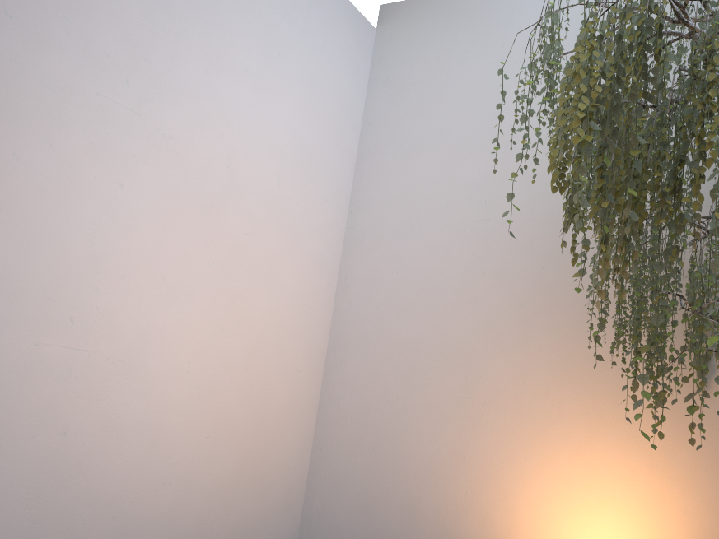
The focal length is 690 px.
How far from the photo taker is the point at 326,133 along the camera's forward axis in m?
3.78

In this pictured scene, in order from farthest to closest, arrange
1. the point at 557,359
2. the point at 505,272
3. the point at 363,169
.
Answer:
the point at 363,169, the point at 505,272, the point at 557,359

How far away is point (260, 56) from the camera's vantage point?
3.42 m

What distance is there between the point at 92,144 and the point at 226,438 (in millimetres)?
1264

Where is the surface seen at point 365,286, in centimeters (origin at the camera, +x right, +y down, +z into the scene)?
(4, 9, 370)

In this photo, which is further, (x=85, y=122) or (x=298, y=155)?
(x=298, y=155)

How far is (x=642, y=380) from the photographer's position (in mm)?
1561

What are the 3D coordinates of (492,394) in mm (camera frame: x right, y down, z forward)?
(604, 573, 3123)

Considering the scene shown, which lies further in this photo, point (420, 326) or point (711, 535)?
point (420, 326)

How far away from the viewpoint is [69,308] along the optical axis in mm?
2658

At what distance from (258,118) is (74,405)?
56.5 inches

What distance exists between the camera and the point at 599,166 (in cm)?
158

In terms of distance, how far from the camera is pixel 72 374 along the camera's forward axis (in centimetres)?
265

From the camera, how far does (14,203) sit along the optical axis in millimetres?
2537

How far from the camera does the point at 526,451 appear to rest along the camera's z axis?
2.95 meters

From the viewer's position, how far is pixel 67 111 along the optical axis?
269cm

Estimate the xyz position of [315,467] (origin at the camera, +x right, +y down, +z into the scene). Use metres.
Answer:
(-0.19, 0.98, 3.56)

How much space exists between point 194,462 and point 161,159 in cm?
120

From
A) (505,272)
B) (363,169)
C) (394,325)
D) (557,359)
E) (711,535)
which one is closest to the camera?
(711,535)

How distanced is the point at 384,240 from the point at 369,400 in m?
0.83

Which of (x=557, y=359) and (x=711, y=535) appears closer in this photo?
(x=711, y=535)

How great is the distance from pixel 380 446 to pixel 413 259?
935 millimetres

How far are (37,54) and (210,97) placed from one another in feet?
2.25
